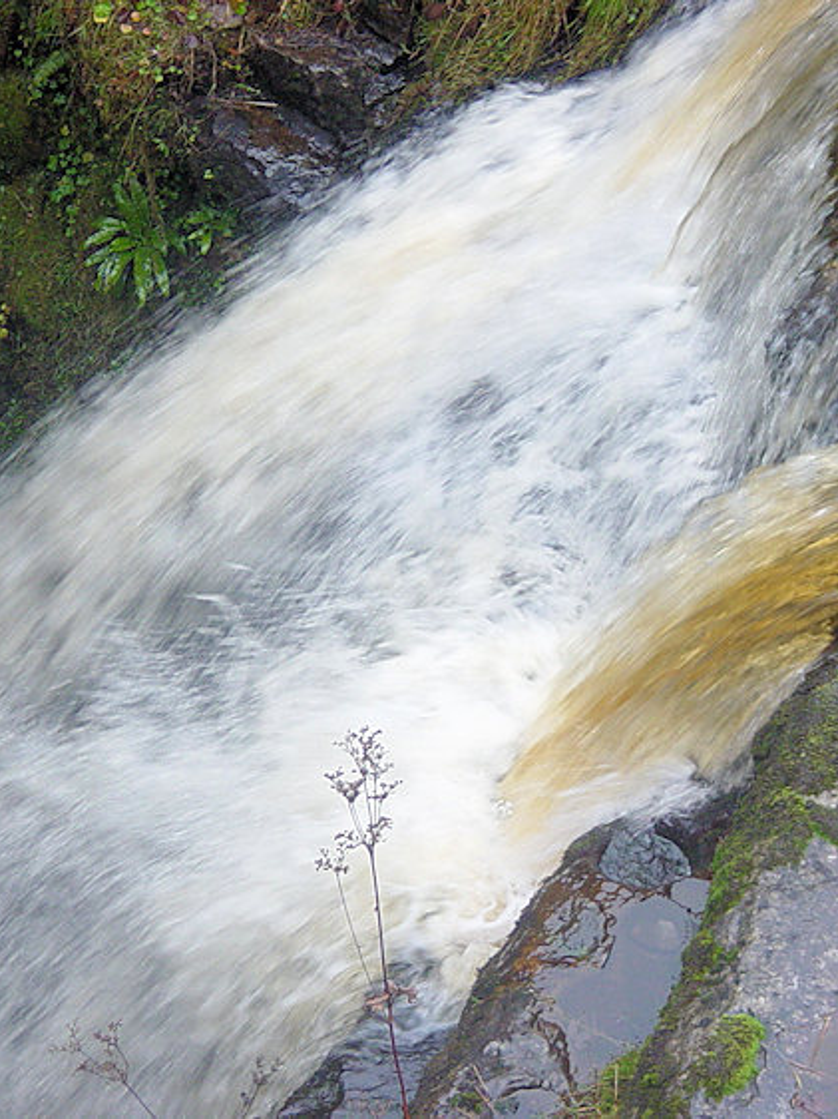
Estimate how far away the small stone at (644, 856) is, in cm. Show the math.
Endpoints: (598, 863), (689, 863)
Actual span ≈ 22.9 cm
Apparent span = 689 − 598 = 91 px
Focal length ≈ 1230 px
Distance = focal length × actual span ÷ apparent span = 1230 × 22.9 ÷ 91 = 309.5 cm
